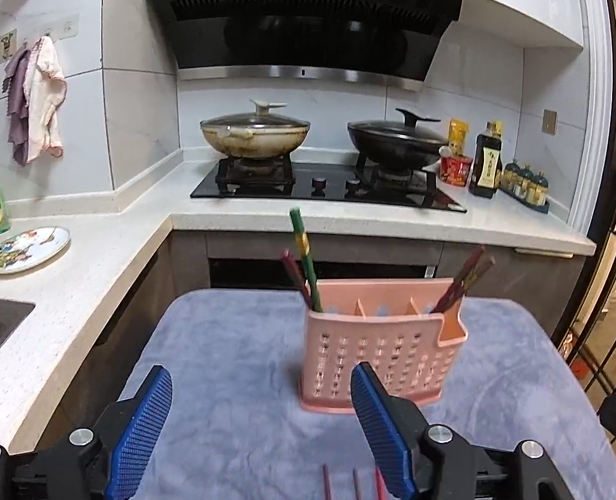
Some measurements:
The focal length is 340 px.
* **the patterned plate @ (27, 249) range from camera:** 51.1cm.
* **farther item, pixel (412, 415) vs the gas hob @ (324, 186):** The gas hob @ (324, 186).
